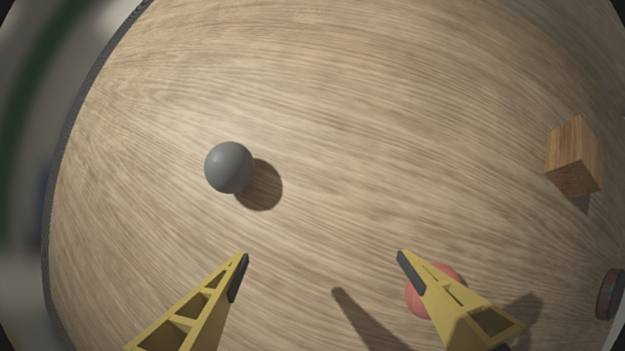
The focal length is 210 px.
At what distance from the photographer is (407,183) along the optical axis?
6.33 inches

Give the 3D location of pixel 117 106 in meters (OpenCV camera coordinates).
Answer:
(-0.353, -0.125, 0.261)

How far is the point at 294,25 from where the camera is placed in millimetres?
220

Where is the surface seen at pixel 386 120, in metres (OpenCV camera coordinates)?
(0.064, -0.048, 0.175)

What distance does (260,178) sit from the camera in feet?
0.597

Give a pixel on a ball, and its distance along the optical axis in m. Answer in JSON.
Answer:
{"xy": [229, 168], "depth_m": 0.146}

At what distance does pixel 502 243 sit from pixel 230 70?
0.334m

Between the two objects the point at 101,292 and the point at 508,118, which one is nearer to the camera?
the point at 508,118

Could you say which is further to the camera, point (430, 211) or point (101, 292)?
point (101, 292)

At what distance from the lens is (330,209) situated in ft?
0.548

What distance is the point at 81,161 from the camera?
10.35 inches

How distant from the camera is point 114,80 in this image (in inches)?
11.52

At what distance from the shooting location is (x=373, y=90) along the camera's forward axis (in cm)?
18.3

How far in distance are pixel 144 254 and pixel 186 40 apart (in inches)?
12.66

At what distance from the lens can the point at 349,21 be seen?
0.683ft

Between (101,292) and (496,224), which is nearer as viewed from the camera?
(496,224)

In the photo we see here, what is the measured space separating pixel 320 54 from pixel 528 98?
0.851 feet

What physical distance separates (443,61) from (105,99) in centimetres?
58.8
